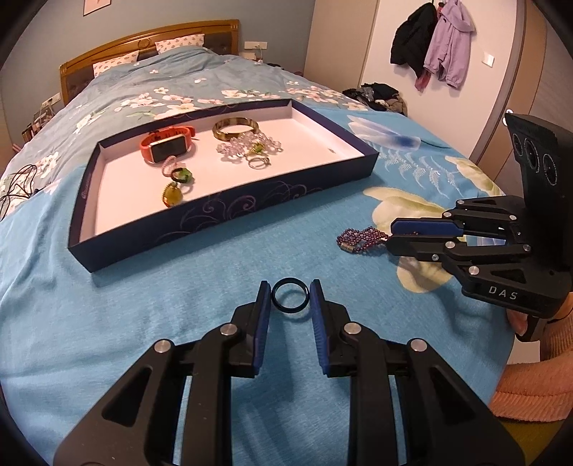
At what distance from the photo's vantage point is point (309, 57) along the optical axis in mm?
1955

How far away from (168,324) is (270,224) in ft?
0.341

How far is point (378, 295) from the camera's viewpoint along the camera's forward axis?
0.141 metres

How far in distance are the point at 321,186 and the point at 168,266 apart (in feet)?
0.476

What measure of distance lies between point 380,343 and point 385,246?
117 mm

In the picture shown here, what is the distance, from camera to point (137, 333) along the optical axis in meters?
0.100

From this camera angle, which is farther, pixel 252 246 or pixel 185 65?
pixel 185 65

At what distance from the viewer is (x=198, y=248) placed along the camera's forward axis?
148 mm

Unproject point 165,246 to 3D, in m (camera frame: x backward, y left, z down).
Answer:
(-0.144, 0.091, 0.011)

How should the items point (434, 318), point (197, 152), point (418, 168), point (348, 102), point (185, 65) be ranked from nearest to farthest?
point (434, 318) < point (197, 152) < point (418, 168) < point (348, 102) < point (185, 65)

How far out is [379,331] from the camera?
123mm

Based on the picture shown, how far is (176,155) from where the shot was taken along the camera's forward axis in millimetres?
213

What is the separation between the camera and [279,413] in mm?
87

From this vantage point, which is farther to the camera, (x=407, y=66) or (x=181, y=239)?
(x=407, y=66)

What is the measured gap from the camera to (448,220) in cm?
13.4

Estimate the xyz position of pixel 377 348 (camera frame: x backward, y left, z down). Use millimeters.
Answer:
(-64, -31, 41)

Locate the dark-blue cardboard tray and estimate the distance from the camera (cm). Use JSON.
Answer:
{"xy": [228, 211], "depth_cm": 15.9}

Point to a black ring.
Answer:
(290, 297)
